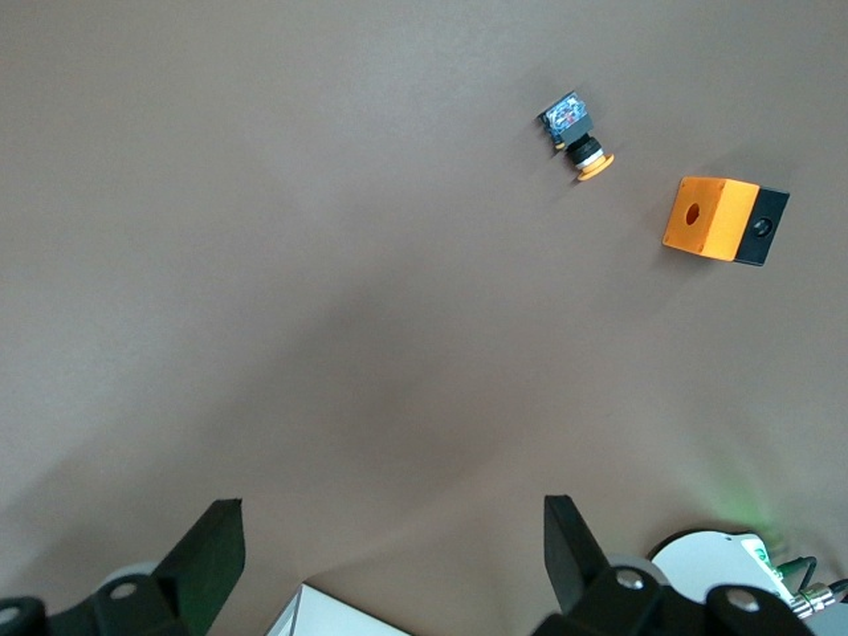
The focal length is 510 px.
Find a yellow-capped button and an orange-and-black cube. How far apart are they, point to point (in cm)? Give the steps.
Yellow-capped button: pixel (579, 137), depth ≈ 48.3 cm
Orange-and-black cube: pixel (722, 223), depth ≈ 46.8 cm
Offset in the image plane ≈ 15.3 cm
Depth offset = 48.3 - 46.8 = 1.5 cm
Total distance = √(offset in the image plane² + depth offset²) = √(15.3² + 1.5²) = 15.4 cm
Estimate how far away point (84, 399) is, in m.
0.554
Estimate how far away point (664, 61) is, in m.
0.494
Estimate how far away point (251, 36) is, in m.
0.463
